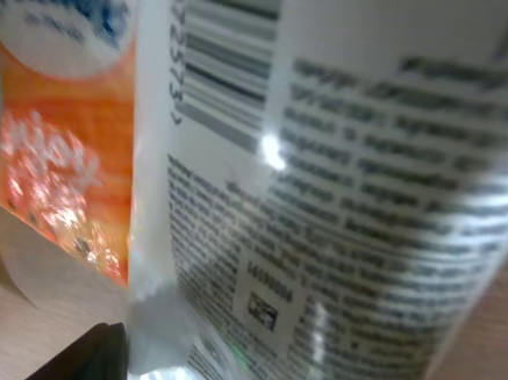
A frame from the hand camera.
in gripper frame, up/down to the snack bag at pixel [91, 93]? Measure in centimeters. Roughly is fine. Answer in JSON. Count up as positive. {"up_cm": 6}
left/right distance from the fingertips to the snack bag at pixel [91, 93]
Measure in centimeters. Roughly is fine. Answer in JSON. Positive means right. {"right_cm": -3}
